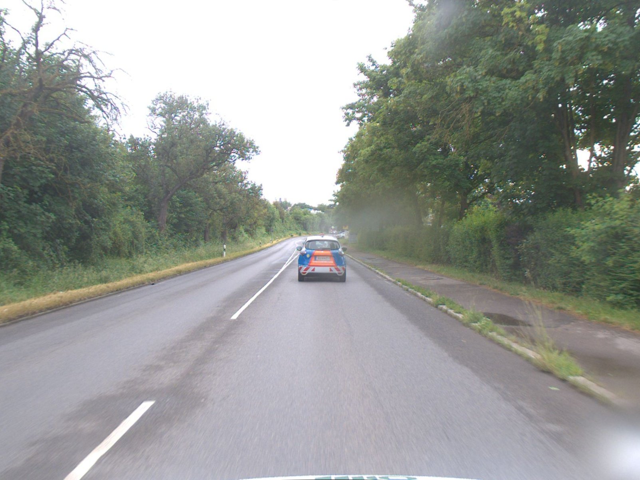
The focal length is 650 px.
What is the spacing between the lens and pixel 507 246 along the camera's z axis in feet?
69.9

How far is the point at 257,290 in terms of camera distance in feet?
59.9

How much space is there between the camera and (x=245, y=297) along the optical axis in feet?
53.3

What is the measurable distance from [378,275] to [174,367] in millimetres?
19163

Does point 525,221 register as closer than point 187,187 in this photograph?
Yes

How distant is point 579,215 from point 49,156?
1661cm

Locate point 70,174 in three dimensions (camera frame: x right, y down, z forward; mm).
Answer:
(-9537, -2396, 24870)

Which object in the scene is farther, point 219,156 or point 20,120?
point 219,156

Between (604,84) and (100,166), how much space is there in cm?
1914

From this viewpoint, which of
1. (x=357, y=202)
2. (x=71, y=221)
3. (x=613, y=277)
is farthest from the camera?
(x=357, y=202)

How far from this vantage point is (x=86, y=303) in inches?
641

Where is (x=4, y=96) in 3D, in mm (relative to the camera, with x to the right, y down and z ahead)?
(-10620, -4597, 21927)

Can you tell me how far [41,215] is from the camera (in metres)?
21.6

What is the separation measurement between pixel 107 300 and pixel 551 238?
1193 centimetres

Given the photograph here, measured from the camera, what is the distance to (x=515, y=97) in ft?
49.9

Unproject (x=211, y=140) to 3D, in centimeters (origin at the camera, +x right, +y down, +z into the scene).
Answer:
(-664, -579, 3951)

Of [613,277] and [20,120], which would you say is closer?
[613,277]

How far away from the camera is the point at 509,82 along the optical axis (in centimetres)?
1575

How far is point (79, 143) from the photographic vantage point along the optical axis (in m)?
23.9

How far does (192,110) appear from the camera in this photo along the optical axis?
42.9m

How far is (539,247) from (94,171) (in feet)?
51.8

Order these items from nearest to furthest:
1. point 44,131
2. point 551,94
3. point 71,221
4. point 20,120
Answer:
point 551,94, point 20,120, point 44,131, point 71,221

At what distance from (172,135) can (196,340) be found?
31.5 meters
